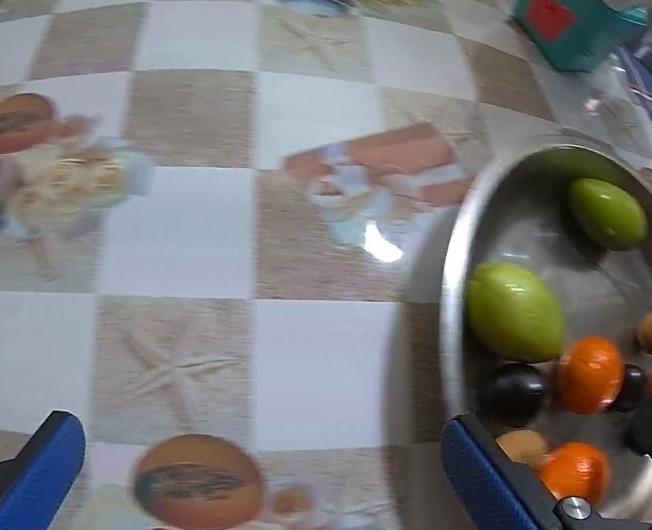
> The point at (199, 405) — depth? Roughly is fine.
16 cm
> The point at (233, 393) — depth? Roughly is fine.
16 cm
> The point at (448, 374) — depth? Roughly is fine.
15 cm
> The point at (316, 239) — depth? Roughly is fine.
19 cm
